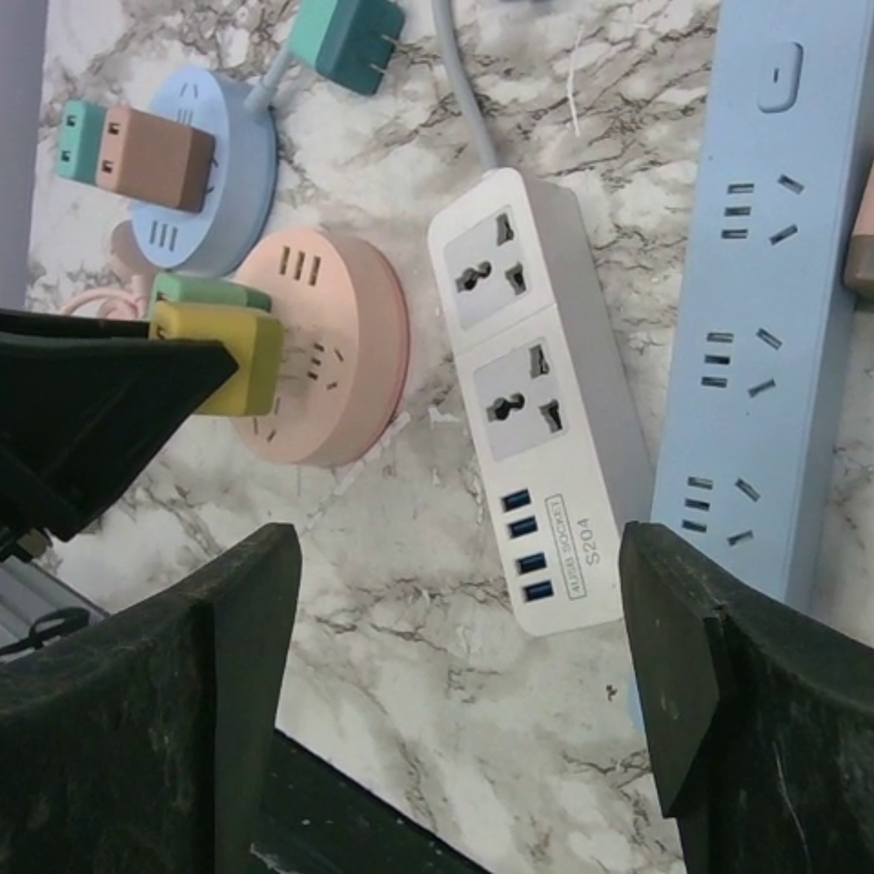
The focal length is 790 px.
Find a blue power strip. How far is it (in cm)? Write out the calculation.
Position in the image: (805, 55)
Edges: (686, 279), (853, 305)
Size in pixels = √((853 − 686)² + (305 − 279)²) = 169 px
Actual size ≈ 4.6 cm
Depth = focal length × actual size ÷ size in pixels = 790 × 4.6 ÷ 169 = 21.5 cm
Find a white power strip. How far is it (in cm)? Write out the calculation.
Position in the image: (532, 337)
Edges: (495, 172), (603, 622)
Size in pixels = √((603 − 495)² + (622 − 172)²) = 463 px
Actual size ≈ 15.7 cm
Depth = focal length × actual size ÷ size in pixels = 790 × 15.7 ÷ 463 = 26.8 cm
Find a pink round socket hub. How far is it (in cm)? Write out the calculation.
Position in the image: (328, 281)
Edges: (320, 231), (323, 464)
Size in pixels = √((323 − 320)² + (464 − 231)²) = 233 px
Actual size ≈ 10.1 cm
Depth = focal length × actual size ÷ size in pixels = 790 × 10.1 ÷ 233 = 34.2 cm
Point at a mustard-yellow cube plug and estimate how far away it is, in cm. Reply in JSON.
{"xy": [248, 328], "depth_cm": 30.2}
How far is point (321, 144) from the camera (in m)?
0.39
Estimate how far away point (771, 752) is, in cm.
7.5
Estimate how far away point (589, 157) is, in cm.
28.8
